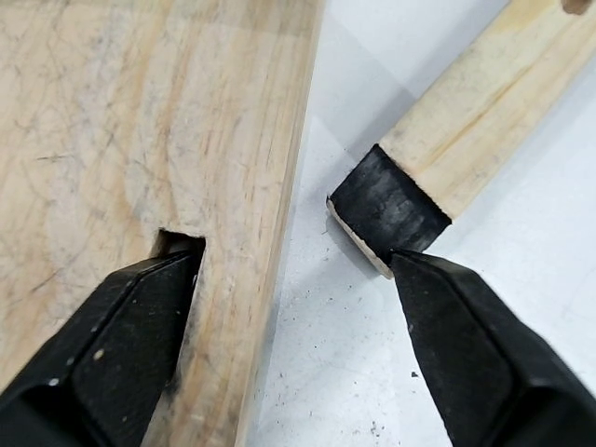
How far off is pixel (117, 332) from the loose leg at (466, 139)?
112 millimeters

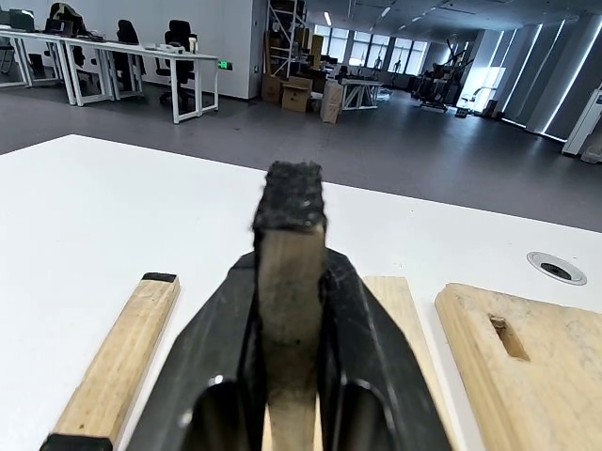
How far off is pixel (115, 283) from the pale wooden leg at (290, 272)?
204 millimeters

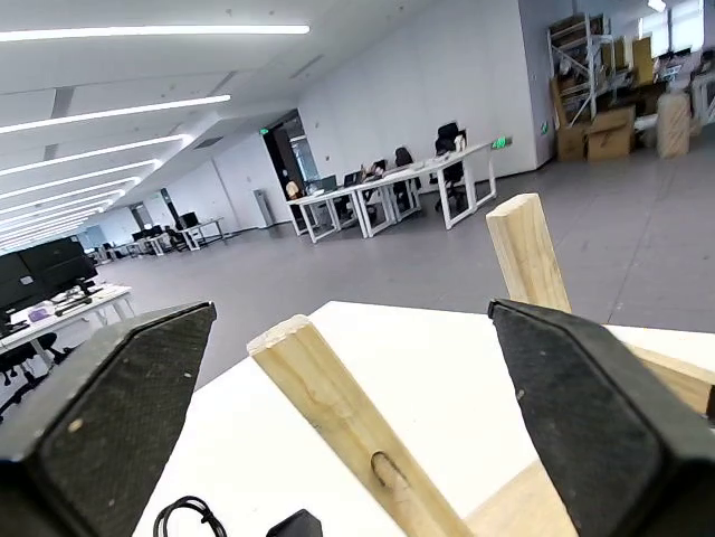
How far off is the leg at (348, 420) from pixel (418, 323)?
505 millimeters

